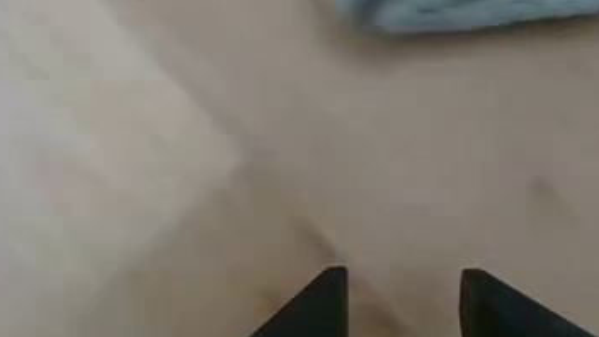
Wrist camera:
> What is the depth value of the point at (5, 70)?
I'd say 4.8 inches.
> what is distance of the point at (111, 94) to the camera
4.8 inches.
> Does the gap between the lens and the point at (380, 101) exceed 2 inches? Yes or no?
Yes.
> Give me the direct distance from the point at (380, 101) to the point at (392, 142).
Straight line: 0.4 inches.
> what depth is the point at (327, 152) at
Around 4.8 inches.
